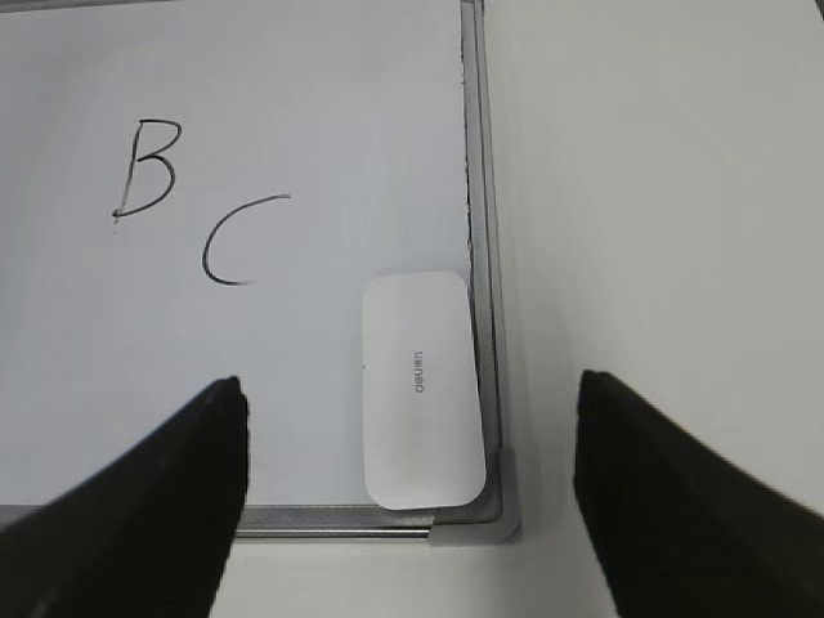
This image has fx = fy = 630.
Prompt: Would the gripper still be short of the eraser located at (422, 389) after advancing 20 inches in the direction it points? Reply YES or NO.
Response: NO

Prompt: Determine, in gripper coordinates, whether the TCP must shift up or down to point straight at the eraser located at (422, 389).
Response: down

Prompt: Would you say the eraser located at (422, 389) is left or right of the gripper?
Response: right

